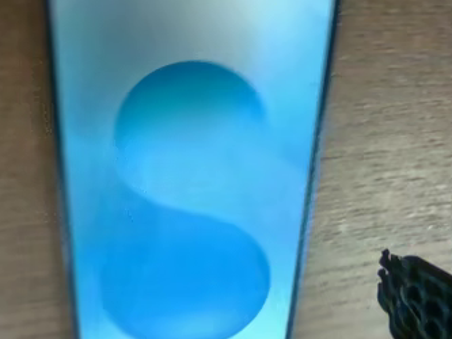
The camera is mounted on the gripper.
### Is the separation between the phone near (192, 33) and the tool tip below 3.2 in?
yes

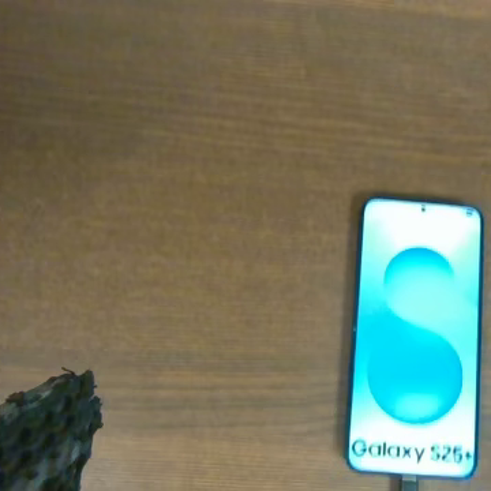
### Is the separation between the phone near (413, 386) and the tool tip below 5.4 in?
no

